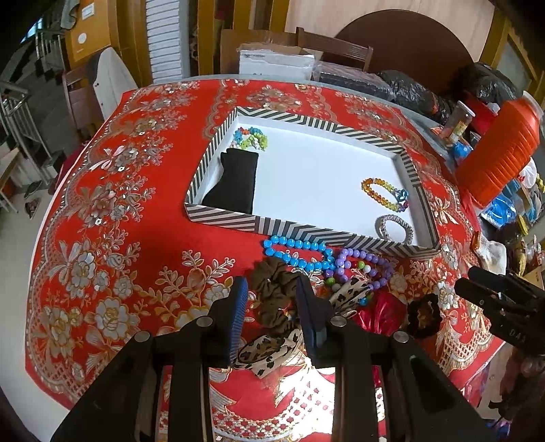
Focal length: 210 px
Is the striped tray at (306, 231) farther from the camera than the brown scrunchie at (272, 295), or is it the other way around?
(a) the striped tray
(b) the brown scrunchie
a
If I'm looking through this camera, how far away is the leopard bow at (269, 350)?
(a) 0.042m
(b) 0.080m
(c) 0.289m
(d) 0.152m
d
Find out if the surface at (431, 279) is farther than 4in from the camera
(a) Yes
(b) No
a
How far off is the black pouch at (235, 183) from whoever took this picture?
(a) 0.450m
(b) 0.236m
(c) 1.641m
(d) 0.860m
b
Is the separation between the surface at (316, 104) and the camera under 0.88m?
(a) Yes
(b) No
a
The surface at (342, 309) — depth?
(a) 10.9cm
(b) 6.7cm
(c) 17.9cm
c
